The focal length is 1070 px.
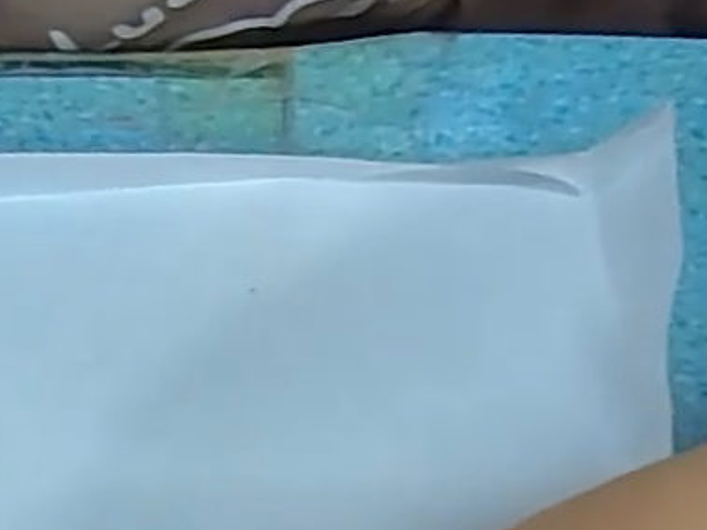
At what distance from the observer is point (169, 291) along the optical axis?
22.6cm

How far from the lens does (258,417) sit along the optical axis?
21.6 centimetres

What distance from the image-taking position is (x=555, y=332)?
224 millimetres

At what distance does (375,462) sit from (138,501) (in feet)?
0.157

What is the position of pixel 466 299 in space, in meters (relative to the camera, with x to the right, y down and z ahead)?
(0.024, 0.008, 0.231)

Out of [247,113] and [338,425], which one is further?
[247,113]

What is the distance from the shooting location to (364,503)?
208mm

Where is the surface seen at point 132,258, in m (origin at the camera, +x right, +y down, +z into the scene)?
(-0.048, -0.001, 0.228)

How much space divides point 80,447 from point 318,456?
0.048 meters

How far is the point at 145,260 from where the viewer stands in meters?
0.229

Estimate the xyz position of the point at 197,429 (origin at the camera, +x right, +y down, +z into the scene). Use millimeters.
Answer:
(-32, 33, 213)

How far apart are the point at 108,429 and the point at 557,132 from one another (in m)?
0.125

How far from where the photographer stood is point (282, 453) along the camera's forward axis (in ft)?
0.700

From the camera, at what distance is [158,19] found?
0.265 m

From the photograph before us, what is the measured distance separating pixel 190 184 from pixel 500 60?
3.27 inches

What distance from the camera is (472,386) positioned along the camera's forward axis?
0.219 metres

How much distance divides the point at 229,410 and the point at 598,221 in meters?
0.091

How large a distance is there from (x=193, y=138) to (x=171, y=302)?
0.045 metres

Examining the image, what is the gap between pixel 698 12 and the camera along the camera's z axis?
423mm
